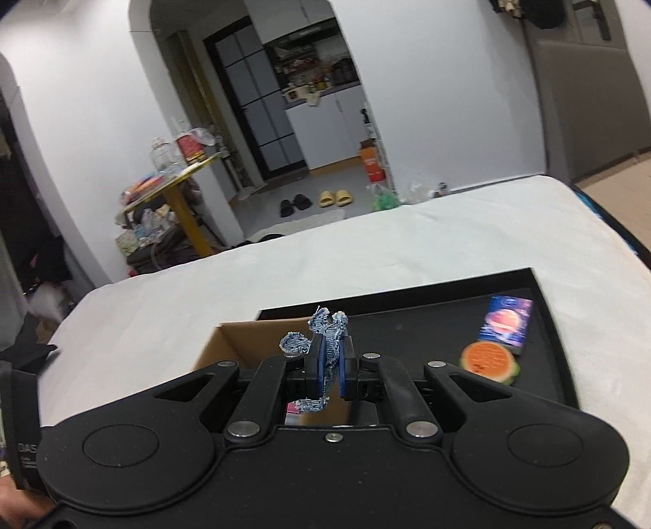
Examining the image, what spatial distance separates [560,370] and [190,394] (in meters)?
0.289

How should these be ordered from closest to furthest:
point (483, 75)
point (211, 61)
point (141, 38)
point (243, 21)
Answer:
point (483, 75) < point (141, 38) < point (243, 21) < point (211, 61)

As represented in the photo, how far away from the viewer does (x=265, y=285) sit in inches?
21.86

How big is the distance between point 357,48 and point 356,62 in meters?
0.069

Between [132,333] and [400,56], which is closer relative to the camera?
[132,333]

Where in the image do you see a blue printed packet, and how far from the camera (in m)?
(507, 322), 0.265 m

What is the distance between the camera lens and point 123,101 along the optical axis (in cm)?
125.3

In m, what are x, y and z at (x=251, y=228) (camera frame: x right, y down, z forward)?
(-0.556, -0.270, 2.074)

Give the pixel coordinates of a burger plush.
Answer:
[488,362]

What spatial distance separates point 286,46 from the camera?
2.191 metres

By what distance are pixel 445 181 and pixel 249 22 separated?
8.079 feet

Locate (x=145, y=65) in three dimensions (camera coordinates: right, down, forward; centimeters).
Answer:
(-103.4, -112.4, 117.5)

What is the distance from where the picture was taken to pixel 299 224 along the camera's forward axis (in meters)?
1.770

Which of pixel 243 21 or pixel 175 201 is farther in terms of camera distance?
pixel 243 21

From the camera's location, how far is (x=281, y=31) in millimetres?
1929

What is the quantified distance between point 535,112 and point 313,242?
50.83 inches

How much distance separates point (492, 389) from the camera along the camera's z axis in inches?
2.94

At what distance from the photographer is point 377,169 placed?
6.299 ft

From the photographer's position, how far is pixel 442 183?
4.508ft
